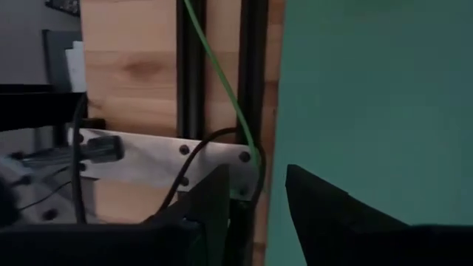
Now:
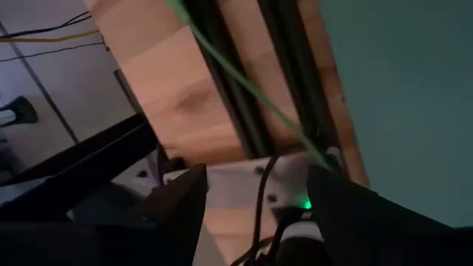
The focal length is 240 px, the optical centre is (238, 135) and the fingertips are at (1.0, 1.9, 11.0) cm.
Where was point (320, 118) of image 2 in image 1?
[254, 120]
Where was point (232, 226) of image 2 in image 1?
[124, 207]
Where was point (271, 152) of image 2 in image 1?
[200, 138]
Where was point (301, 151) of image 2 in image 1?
[233, 144]
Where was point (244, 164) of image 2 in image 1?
[171, 140]
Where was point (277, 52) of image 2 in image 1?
[240, 52]
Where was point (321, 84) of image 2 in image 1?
[262, 93]
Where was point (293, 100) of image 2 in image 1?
[237, 97]
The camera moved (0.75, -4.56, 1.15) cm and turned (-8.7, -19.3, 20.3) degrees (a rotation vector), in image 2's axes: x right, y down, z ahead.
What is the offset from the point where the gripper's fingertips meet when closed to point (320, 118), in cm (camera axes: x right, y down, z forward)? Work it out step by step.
Match in image 1: (254, 120)
Lens distortion: small
Without the rotation = (254, 120) rotated by (8.7, 19.3, -20.3) degrees = (326, 60)
Shift in y = 60 − 118 = -58 px
Pixels from centre = 60 − 135 = -75 px
Depth = (focal length × move down − pixels from centre × move ahead) ÷ shift = (240 × (-4.56) − (-75) × 1.15) ÷ (-58) = (-1094.4 − (-86.25)) ÷ (-58) = -1008.15 ÷ (-58) = 17.4 cm
Right of the camera = (x − centre x) × depth ÷ focal length = (320 − 238) × 17.4 ÷ 240 = 5.9 cm
Down from the camera = (y − centre y) × depth ÷ focal length = (118 − 135) × 17.4 ÷ 240 = -1.2 cm
Offset = (right, down, depth) − fingertips = (5.9, -1.2, 17.4) − (1.0, 1.9, 11.0) = (4.9, -3.1, 6.4) cm
Between the fingers? no
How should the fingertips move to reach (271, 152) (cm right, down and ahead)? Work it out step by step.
Match in image 1: (200, 138)
Lens distortion: small
Without the rotation = (200, 138) rotated by (8.7, 19.3, -20.3) degrees = (277, 100)
Shift in y = 100 − 152 = -52 px
Pixels from centre = 100 − 135 = -35 px
Depth = (focal length × move down − pixels from centre × move ahead) ÷ shift = (240 × (-4.56) − (-35) × 1.15) ÷ (-52) = (-1094.4 − (-40.25)) ÷ (-52) = -1054.15 ÷ (-52) = 20.3 cm
Right of the camera = (x − centre x) × depth ÷ focal length = (271 − 238) × 20.3 ÷ 240 = 2.8 cm
Down from the camera = (y − centre y) × depth ÷ focal length = (152 − 135) × 20.3 ÷ 240 = 1.4 cm
Offset = (right, down, depth) − fingertips = (2.8, 1.4, 20.3) − (1.0, 1.9, 11.0) = (1.8, -0.5, 9.3) cm
Between the fingers? no
